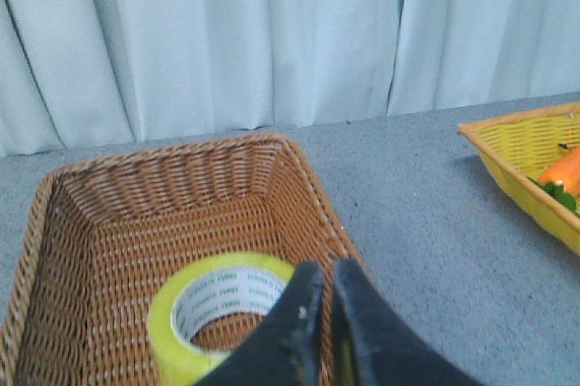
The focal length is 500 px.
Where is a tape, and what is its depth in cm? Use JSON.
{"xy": [215, 286], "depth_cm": 37.7}
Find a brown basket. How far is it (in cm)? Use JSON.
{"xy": [116, 222], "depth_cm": 49.2}
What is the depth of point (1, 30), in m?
0.519
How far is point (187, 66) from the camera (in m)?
0.601
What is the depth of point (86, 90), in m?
0.582
